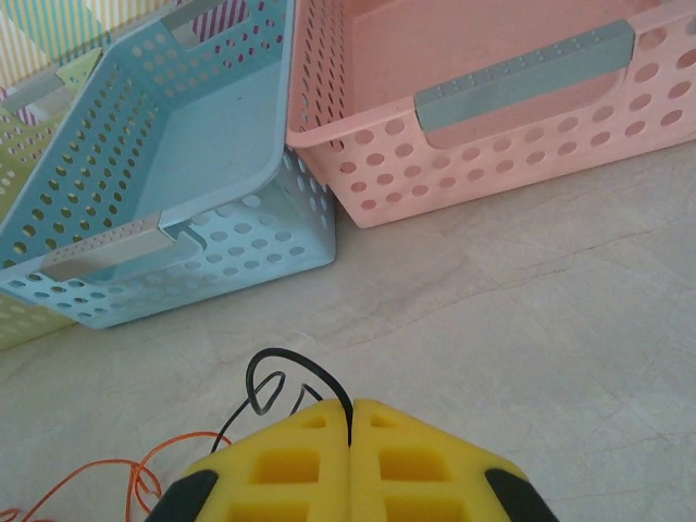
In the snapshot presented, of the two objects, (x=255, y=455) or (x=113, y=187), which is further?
(x=113, y=187)

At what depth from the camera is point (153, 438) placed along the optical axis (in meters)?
0.240

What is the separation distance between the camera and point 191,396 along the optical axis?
245mm

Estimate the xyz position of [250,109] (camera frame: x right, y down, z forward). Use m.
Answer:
(-0.086, -0.142, 0.396)

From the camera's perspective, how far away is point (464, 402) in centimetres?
18.4

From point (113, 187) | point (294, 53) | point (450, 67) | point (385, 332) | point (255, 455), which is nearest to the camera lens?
point (255, 455)

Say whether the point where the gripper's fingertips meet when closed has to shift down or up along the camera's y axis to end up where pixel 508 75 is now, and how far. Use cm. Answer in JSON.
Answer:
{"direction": "up", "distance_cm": 10.6}

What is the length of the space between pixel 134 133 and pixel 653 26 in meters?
0.407

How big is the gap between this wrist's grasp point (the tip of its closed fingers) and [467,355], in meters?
0.116

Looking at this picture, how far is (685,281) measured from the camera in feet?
0.573

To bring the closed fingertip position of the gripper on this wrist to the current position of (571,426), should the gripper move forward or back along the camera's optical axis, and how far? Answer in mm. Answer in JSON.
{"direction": "forward", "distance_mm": 70}

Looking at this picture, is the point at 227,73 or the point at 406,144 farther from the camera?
the point at 227,73

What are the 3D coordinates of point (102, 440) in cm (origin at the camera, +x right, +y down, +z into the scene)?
(-14.4, 10.7, 25.4)

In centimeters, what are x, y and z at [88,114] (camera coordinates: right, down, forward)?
(-21.9, -12.7, 36.5)

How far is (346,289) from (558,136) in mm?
131

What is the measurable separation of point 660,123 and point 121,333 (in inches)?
13.42

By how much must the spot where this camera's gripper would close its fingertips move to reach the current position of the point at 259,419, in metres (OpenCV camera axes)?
(-0.045, 0.046, 0.127)

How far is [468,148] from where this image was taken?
0.666ft

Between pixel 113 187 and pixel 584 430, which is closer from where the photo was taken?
pixel 584 430

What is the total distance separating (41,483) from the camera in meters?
0.255

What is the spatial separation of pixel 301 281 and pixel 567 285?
0.143 m

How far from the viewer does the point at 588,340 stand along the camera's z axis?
177mm

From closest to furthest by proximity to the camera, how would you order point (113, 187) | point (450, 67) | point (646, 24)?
point (646, 24) < point (450, 67) < point (113, 187)

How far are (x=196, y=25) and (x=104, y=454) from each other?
36.8cm

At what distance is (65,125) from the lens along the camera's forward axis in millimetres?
340

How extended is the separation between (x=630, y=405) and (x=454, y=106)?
13.3 cm

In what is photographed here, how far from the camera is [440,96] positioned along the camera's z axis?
0.556 feet
